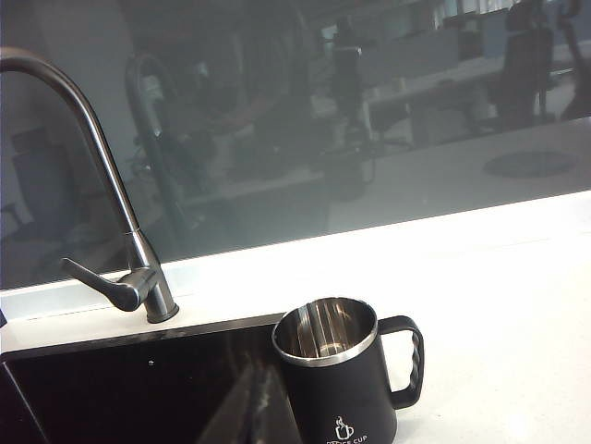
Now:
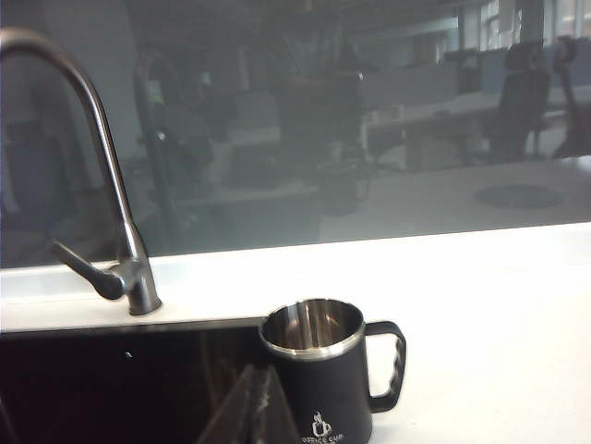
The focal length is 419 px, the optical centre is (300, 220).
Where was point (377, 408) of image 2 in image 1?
[400, 404]
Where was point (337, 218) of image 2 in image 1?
[345, 204]
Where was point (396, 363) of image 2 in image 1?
[414, 356]
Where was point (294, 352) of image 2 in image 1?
[308, 361]
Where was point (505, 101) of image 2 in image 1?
[510, 64]
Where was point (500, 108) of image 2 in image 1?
[505, 72]
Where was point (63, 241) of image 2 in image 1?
[73, 256]
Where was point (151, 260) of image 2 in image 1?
[163, 266]
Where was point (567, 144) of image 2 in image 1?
[576, 103]
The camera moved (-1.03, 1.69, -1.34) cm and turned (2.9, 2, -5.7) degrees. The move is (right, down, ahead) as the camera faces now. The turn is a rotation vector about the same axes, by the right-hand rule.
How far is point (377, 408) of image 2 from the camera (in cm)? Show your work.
In image 1: (400, 404)
Lens distortion: small
Without the rotation = (400, 404) rotated by (-2.9, -2, 5.7) degrees = (367, 437)
Disparity in y = 437 - 408 = 29 px
Pixels from centre = 437 - 220 = 217 px
Depth = (focal length * move down - pixels from centre * move ahead) / disparity = (419 * 1.69 - 217 * (-1.34)) / 29 = (708.11 - (-290.78)) / 29 = 998.89 / 29 = 34.4 cm
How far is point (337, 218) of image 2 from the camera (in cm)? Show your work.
In image 1: (345, 204)
Lens distortion: small
Without the rotation = (345, 204) rotated by (-2.9, -2, 5.7) degrees = (331, 229)
Disparity in y = 229 - 218 = 11 px
Pixels from centre = 229 - 220 = 9 px
Depth = (focal length * move down - pixels from centre * move ahead) / disparity = (419 * 1.69 - 9 * (-1.34)) / 11 = (708.11 - (-12.06)) / 11 = 720.17 / 11 = 65.5 cm
